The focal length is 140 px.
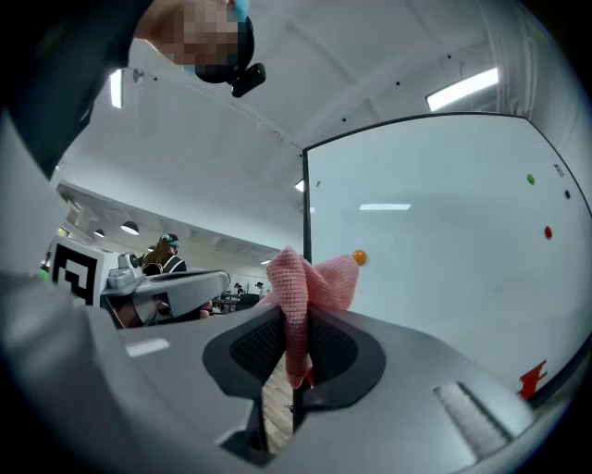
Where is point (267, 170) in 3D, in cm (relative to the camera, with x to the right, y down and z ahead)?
(-67.4, -141.7, 295.5)

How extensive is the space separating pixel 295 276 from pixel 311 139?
2.909m

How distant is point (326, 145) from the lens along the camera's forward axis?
1.618 feet

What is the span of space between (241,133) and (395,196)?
279.3cm

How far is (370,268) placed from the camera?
27.9 centimetres

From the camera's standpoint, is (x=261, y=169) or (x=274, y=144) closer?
(x=274, y=144)

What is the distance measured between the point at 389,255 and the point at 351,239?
96 millimetres

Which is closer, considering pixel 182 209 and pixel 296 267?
pixel 296 267

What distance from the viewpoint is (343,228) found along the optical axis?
0.343m

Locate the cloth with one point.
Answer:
(305,288)

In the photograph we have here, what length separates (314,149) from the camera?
1.682 ft

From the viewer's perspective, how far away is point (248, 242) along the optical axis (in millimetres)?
2657

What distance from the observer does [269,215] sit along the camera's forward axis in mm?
3276

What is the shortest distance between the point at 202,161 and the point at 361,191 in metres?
3.050

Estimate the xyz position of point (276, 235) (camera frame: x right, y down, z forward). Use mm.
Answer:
(-508, 47, 3253)

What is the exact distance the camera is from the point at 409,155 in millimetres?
316

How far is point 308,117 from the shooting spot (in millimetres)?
1973

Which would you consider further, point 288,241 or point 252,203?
point 288,241
